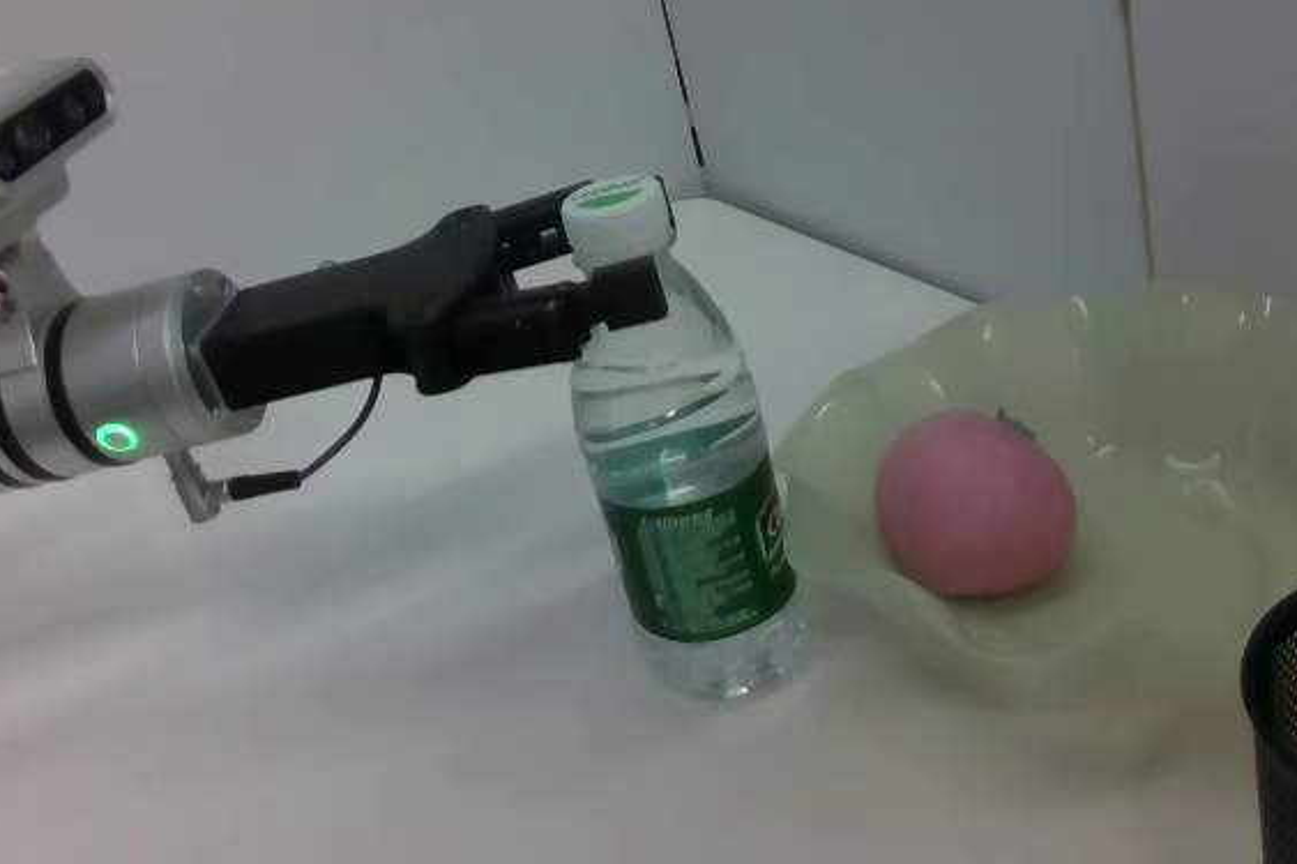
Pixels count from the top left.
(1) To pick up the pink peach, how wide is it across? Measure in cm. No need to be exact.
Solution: 6 cm
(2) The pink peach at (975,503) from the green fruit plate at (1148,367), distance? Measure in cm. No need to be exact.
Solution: 11 cm
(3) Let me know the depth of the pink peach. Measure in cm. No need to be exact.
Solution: 46 cm
